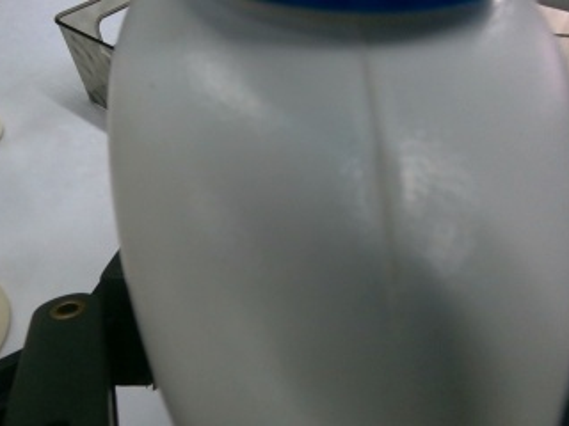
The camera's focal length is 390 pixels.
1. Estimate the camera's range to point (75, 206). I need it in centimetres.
26.9
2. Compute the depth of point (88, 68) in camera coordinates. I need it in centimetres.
30.3
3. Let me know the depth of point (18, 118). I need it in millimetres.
324
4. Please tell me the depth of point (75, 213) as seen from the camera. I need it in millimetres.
264
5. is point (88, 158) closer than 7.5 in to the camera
no
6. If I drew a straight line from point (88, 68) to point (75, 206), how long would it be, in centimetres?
12.1
